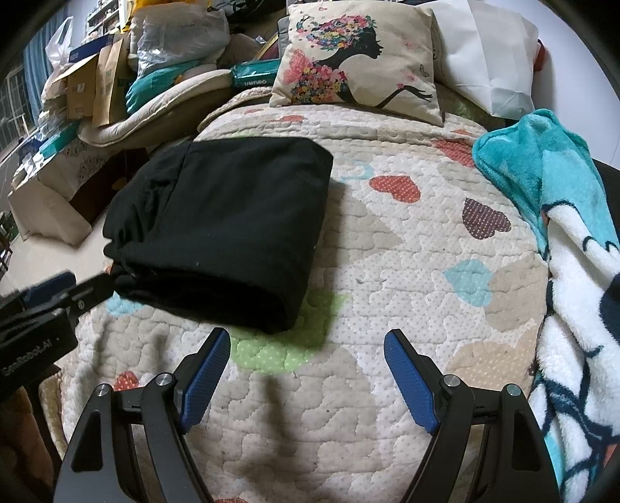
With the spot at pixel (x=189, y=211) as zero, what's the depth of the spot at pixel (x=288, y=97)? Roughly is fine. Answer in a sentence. The spot at pixel (x=288, y=97) is farther by 0.26 m.
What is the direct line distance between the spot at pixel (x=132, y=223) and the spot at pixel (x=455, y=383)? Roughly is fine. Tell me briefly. Roughly 0.24 m.
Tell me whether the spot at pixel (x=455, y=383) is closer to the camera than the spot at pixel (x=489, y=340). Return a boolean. true
